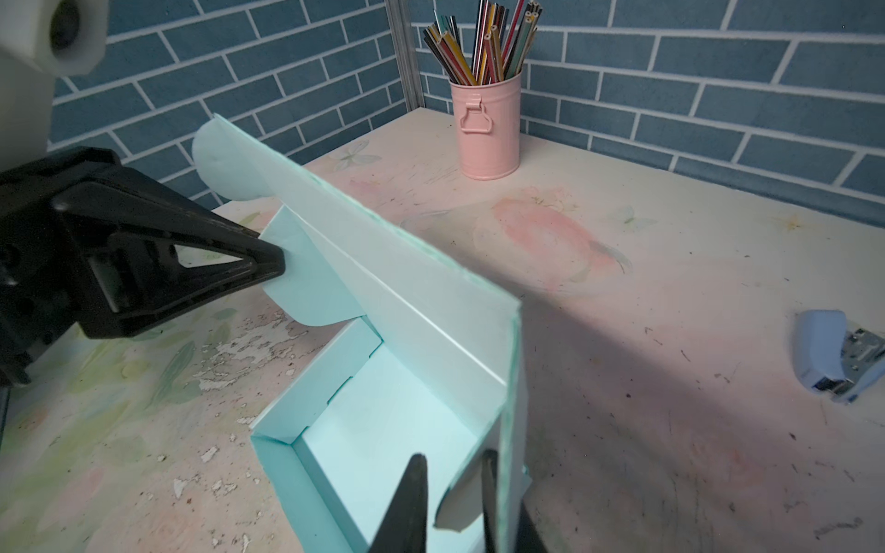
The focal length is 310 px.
left or right of the jaws: the pink pencil cup
A: right
B: left
Answer: A
How far does the paper box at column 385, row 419 sit from the gripper fingertips?
A: 15.9cm
B: 4.7cm
C: 8.6cm
Answer: A
in my own camera frame should I move up or down so I'm pointing straight at the pink pencil cup
A: up
B: down
Answer: A
